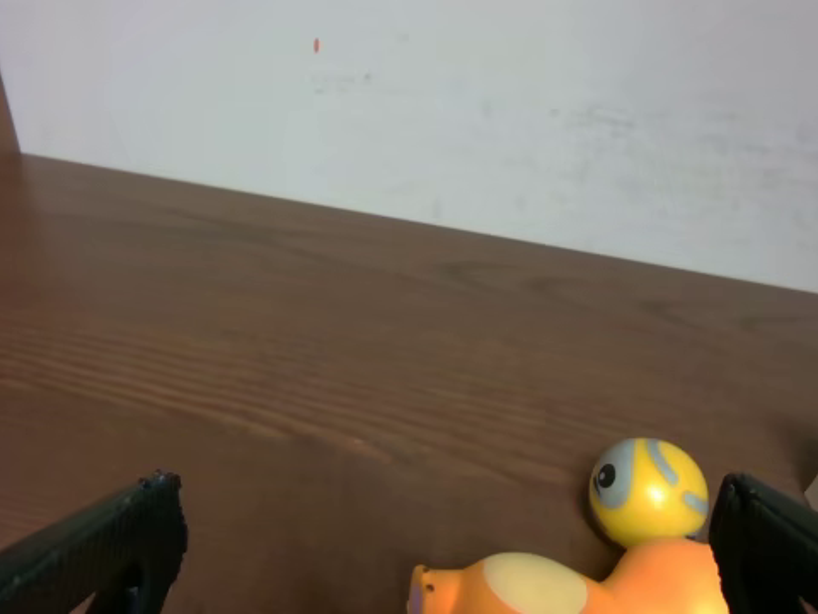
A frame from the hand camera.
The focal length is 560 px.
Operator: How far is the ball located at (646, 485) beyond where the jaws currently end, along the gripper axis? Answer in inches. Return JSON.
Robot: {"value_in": 5.1}
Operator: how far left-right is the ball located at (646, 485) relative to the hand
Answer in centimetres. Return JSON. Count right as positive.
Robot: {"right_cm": 9.9}
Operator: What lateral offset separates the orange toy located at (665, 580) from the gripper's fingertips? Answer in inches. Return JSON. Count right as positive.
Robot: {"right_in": 3.5}
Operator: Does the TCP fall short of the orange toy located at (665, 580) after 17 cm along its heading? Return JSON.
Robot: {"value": false}
